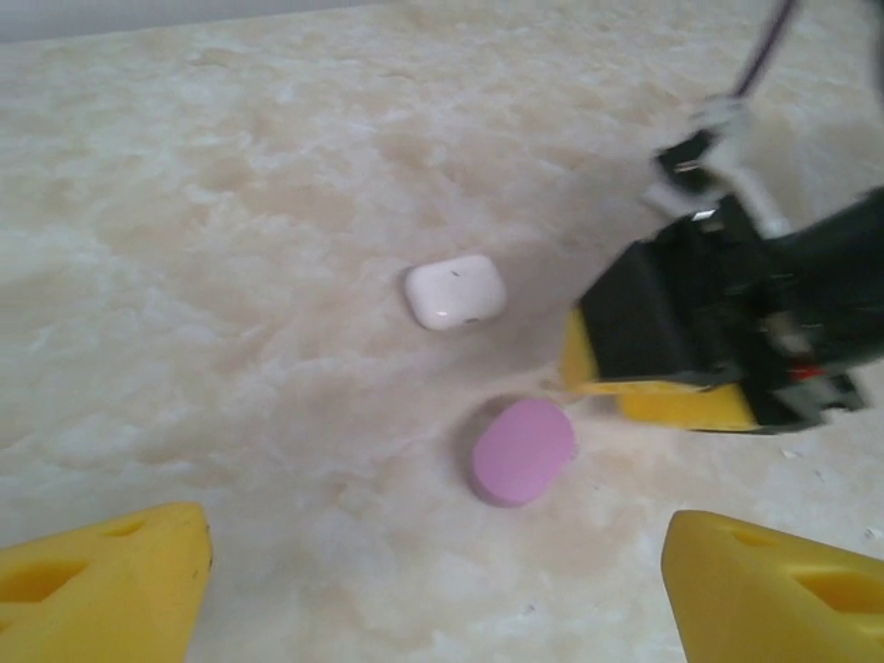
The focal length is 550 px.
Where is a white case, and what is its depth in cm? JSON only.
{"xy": [455, 293], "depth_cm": 32.5}
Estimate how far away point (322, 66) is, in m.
0.463
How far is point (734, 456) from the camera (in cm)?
30.6
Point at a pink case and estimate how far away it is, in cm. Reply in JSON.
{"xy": [524, 448], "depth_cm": 27.6}
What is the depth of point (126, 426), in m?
0.286
